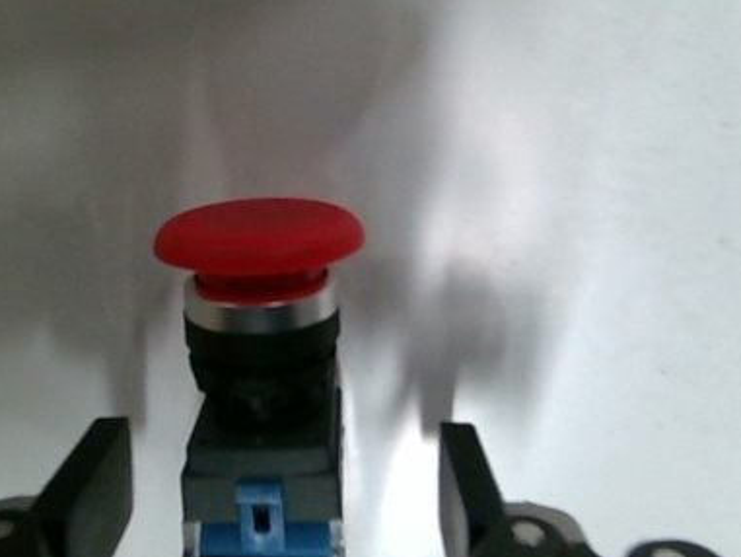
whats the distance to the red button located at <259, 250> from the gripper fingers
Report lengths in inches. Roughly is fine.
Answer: Approximately 2 inches.
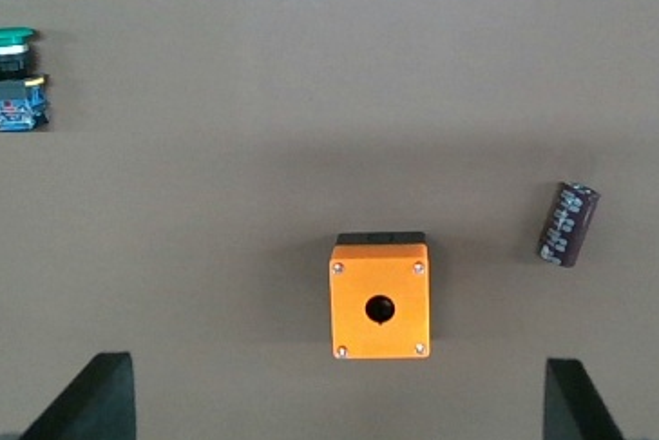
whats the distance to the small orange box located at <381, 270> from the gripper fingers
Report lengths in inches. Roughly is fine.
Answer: Approximately 14 inches.
